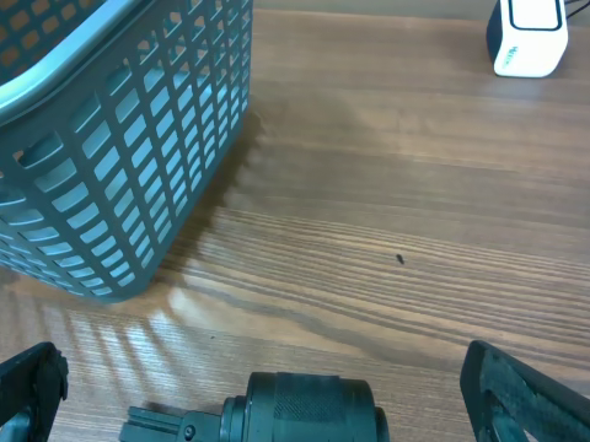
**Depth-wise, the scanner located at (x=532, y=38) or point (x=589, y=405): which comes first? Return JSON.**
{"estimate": "point (x=589, y=405)"}

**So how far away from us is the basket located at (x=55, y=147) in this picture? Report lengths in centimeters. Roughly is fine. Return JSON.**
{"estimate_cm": 23}

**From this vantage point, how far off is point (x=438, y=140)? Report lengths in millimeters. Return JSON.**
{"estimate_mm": 560}

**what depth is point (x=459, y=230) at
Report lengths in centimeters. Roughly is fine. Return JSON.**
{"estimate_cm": 47}

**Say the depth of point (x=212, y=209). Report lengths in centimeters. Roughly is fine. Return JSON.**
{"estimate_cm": 48}

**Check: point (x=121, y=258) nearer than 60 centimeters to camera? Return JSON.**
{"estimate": true}

